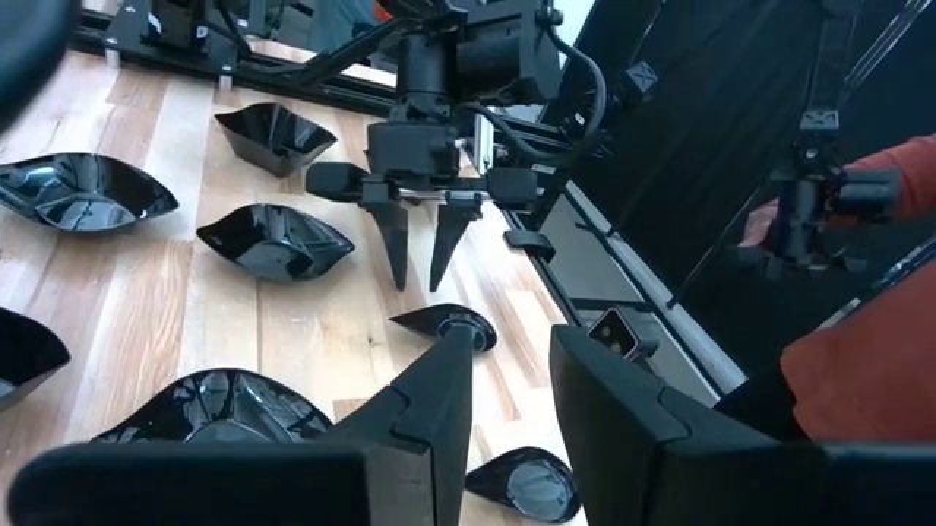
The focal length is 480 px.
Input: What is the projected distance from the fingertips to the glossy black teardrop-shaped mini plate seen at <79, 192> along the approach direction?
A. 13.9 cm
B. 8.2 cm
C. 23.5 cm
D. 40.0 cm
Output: C
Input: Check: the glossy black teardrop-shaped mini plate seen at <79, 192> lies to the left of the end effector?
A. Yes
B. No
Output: A
